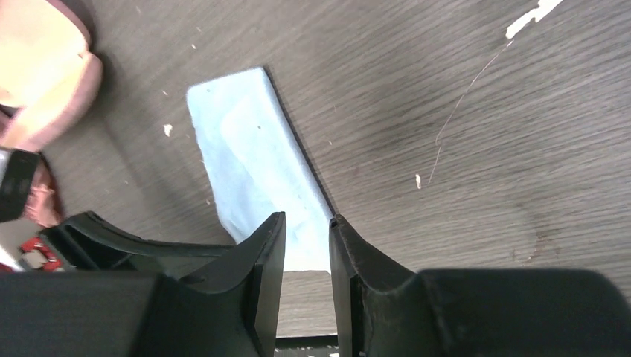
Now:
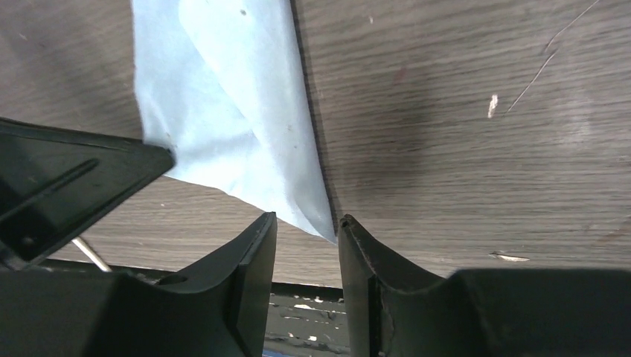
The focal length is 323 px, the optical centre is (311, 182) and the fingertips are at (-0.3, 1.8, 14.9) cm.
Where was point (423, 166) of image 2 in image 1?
[389, 228]
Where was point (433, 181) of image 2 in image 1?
[398, 237]
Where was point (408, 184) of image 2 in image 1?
[383, 241]
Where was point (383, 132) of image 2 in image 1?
[357, 209]
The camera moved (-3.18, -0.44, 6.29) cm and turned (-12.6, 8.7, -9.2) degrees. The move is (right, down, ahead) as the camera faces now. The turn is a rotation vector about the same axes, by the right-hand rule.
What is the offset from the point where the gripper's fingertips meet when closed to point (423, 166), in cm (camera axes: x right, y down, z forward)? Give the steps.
Same point in image 1: (389, 228)
Lens distortion: small
With the camera's turn undone = (389, 228) rotated by (12.6, -8.7, 9.2) degrees = (336, 164)
Disparity in x = 336 - 423 = -87 px
Pixels from centre = 336 - 311 = 25 px
Depth = (focal length × move right - pixels from centre × move ahead) / disparity = (323 × (-3.18) - 25 × 6.29) / (-87) = (-1027.14 - 157.25) / (-87) = -1184.39 / (-87) = 13.6 cm
Right of the camera = (x - centre x) × depth / focal length = (423 - 311) × 13.6 / 323 = 4.7 cm
Down from the camera = (y - centre y) × depth / focal length = (166 - 182) × 13.6 / 323 = -0.7 cm
Offset = (right, down, depth) - fingertips = (4.7, -0.7, 13.6) - (-0.3, 1.8, 14.9) = (5.0, -2.5, -1.3) cm
If I closed now, would that point be between the fingertips? no
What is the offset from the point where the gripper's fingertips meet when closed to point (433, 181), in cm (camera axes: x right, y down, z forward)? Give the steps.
Same point in image 1: (398, 237)
Lens distortion: small
With the camera's turn undone = (398, 237) rotated by (12.6, -8.7, 9.2) degrees = (342, 174)
Disparity in x = 342 - 433 = -91 px
Pixels from centre = 342 - 311 = 31 px
Depth = (focal length × move right - pixels from centre × move ahead) / disparity = (323 × (-3.18) - 31 × 6.29) / (-91) = (-1027.14 - 194.99) / (-91) = -1222.13 / (-91) = 13.4 cm
Right of the camera = (x - centre x) × depth / focal length = (433 - 311) × 13.4 / 323 = 5.1 cm
Down from the camera = (y - centre y) × depth / focal length = (181 - 182) × 13.4 / 323 = 0.0 cm
Offset = (right, down, depth) - fingertips = (5.1, 0.0, 13.4) - (-0.3, 1.8, 14.9) = (5.4, -1.8, -1.5) cm
If I closed now, would that point be between the fingertips? no
